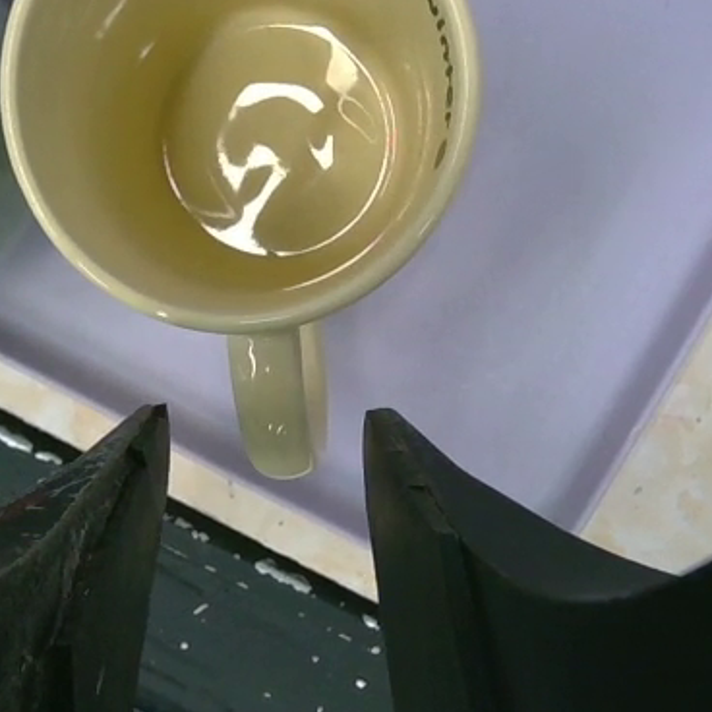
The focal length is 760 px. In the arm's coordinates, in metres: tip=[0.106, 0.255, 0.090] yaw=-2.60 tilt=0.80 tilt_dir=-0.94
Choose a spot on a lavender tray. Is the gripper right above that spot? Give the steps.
Lavender tray: pixel (680, 4)
Going straight down, the gripper lands at: (267, 421)
Offset right in the image ~ 0.106 m
Offset up in the image ~ 0.102 m
Image right, in the arm's axes = (cos(yaw), sin(yaw)) = (cos(-2.60), sin(-2.60)) = (-0.857, -0.516)
Image up, in the arm's axes = (-sin(yaw), cos(yaw)) = (0.516, -0.857)
Move = offset right * image right + offset up * image up = 0.106 * (-0.857, -0.516) + 0.102 * (0.516, -0.857) = (-0.038, -0.142) m
New position = tip + move = (0.106, 0.255) + (-0.038, -0.142) = (0.068, 0.113) m
Distance to move = sqrt((-0.038)**2 + (-0.142)**2) = 0.147 m
Lined up (within 0.02 m)? 0.147 >= 0.02, so no
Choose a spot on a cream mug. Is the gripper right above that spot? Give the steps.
Cream mug: pixel (240, 57)
Going straight down, the gripper lands at: (267, 421)
Offset right in the image ~ -0.008 m
Offset up in the image ~ 0.075 m
Image right, in the arm's axes = (cos(yaw), sin(yaw)) = (cos(-2.60), sin(-2.60)) = (-0.857, -0.516)
Image up, in the arm's axes = (-sin(yaw), cos(yaw)) = (0.516, -0.857)
Move = offset right * image right + offset up * image up = -0.008 * (-0.857, -0.516) + 0.075 * (0.516, -0.857) = (0.046, -0.060) m
New position = tip + move = (0.106, 0.255) + (0.046, -0.060) = (0.152, 0.195) m
Distance to move = sqrt(0.046**2 + (-0.060)**2) = 0.076 m
Lined up (within 0.02 m)? 0.076 >= 0.02, so no
